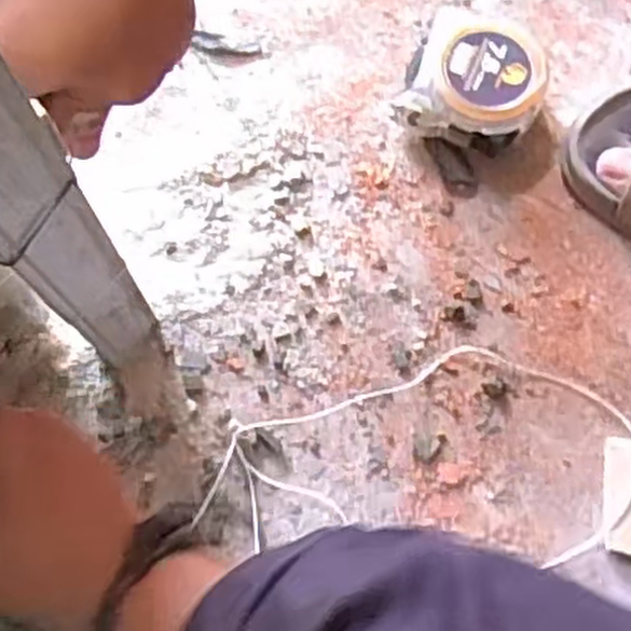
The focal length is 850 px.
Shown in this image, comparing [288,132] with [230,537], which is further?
[288,132]

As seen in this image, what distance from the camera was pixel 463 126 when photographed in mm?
475

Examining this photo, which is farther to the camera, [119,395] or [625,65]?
[625,65]

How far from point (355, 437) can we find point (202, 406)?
84mm

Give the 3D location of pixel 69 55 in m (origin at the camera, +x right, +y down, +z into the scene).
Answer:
(-0.085, -0.090, 0.283)

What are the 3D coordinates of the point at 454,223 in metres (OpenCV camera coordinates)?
(0.080, -0.054, 0.495)

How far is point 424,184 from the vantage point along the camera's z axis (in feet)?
1.636

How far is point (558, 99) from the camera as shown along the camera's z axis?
51.3 centimetres

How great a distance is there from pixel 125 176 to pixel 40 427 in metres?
0.227

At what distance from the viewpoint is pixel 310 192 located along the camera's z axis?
49.6 cm

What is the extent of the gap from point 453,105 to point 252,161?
120 mm

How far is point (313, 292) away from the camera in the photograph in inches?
19.02

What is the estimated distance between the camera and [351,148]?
1.651 ft

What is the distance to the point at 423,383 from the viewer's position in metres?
0.476

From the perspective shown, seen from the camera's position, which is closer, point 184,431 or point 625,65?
point 184,431

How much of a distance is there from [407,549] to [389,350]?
208 mm

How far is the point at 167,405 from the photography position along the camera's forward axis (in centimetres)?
46.6

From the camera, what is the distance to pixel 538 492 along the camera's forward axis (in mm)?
465

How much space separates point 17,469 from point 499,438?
26.9 cm

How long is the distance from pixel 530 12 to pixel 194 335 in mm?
291

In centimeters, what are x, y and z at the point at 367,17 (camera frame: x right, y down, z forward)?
(3.2, -18.8, 52.2)
